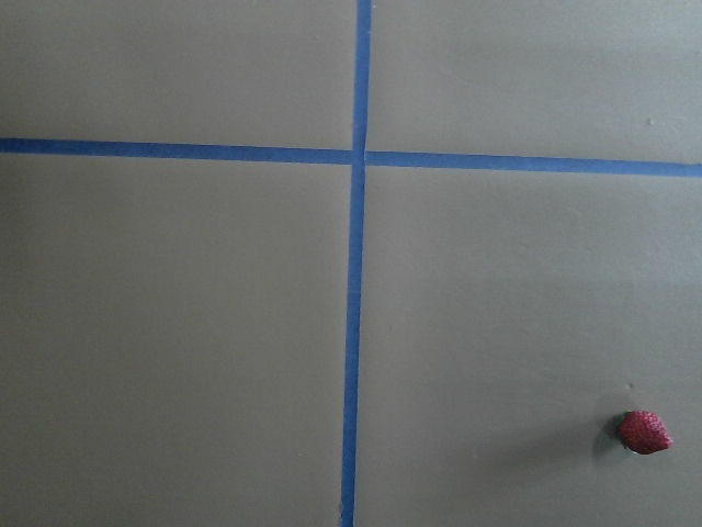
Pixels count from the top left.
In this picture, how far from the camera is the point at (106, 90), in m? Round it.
Maybe 0.34 m.
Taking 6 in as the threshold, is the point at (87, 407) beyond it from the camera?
yes
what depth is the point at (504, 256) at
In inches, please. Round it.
Estimated at 14 in.
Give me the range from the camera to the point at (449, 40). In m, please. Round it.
It's about 0.35 m away.
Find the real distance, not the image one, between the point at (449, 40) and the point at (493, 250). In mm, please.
About 147 mm, straight-line.
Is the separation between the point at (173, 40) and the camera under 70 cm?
yes
